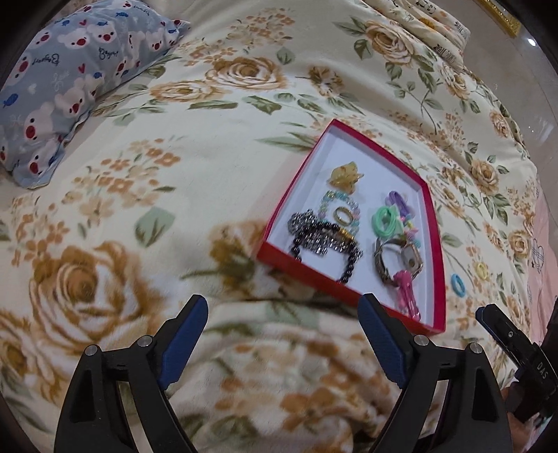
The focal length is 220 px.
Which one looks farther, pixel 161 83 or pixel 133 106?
pixel 161 83

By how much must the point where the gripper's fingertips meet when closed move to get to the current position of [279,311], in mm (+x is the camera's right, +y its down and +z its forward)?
(-2, 26, 41)

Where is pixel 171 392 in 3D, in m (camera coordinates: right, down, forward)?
(-0.079, 0.109, 0.107)

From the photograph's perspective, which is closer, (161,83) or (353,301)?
(353,301)

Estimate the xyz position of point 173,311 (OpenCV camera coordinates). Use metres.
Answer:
(-0.090, 0.060, 0.155)

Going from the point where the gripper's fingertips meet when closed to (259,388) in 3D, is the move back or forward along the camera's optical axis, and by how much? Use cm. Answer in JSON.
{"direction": "back", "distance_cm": 2.1}

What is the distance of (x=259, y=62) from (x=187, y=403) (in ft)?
1.950

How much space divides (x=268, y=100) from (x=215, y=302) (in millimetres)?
397

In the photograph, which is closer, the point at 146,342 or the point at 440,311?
the point at 146,342

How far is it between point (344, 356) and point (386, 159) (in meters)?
0.337

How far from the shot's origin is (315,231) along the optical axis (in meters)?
0.199

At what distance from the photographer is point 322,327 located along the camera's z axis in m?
0.163

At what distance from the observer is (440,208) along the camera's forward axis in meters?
0.352

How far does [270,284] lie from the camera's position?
177 mm

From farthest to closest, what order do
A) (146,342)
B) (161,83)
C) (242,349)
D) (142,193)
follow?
(161,83), (142,193), (242,349), (146,342)

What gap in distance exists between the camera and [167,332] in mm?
72

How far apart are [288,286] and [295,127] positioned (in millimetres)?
284

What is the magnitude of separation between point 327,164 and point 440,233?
243 millimetres

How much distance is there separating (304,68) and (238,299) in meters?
0.525

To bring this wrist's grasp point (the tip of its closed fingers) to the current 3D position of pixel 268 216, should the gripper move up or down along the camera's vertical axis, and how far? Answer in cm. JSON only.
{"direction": "up", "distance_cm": 5.6}

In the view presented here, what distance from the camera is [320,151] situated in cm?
29.2

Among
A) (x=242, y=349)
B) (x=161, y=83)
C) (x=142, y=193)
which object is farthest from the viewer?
(x=161, y=83)

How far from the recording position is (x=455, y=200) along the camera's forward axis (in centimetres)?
39.8

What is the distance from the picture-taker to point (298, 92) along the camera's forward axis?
1.349 ft

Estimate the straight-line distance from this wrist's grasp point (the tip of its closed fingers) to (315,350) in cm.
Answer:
4.9

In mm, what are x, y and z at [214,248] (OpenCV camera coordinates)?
(-56, 9, 171)

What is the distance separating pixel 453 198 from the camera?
400 mm
